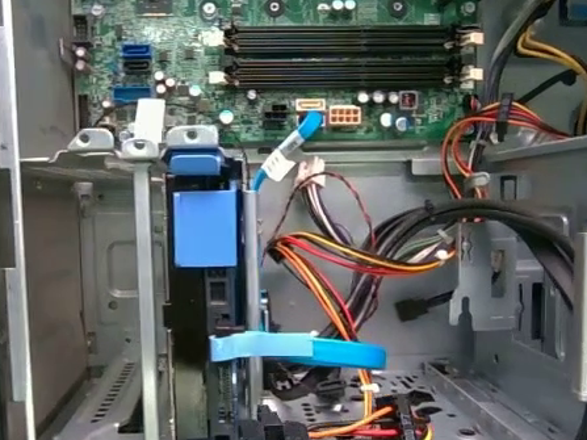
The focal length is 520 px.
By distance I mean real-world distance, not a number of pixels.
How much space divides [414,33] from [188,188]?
0.205 meters

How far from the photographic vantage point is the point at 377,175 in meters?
0.340

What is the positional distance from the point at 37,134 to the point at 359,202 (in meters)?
0.188

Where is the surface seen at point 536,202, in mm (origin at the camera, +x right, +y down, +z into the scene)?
(124, -8, 278)

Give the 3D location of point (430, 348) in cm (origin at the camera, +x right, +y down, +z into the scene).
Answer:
(9.1, 8.7, 35.3)

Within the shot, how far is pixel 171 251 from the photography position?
0.586 ft

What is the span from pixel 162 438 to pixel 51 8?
227mm

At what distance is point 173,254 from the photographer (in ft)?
0.586

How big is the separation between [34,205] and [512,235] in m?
0.250

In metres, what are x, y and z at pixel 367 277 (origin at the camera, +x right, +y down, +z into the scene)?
(0.039, 0.031, 0.281)

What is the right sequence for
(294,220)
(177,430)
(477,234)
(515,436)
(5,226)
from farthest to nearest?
(294,220) → (477,234) → (515,436) → (177,430) → (5,226)

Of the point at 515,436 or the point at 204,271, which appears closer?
the point at 204,271

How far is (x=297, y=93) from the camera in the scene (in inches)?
12.61

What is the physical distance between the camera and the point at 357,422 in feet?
0.823

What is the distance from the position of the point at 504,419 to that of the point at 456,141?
156 mm

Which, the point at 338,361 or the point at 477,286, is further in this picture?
the point at 477,286

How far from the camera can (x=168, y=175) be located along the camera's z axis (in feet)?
0.588

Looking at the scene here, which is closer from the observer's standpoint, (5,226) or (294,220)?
(5,226)

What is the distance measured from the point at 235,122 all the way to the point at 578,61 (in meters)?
0.187

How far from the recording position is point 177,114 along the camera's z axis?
1.020 ft

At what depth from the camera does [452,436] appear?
0.251 metres

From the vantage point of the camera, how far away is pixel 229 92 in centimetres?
31.3

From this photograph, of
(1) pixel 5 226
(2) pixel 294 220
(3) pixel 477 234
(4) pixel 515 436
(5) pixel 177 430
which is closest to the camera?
(1) pixel 5 226
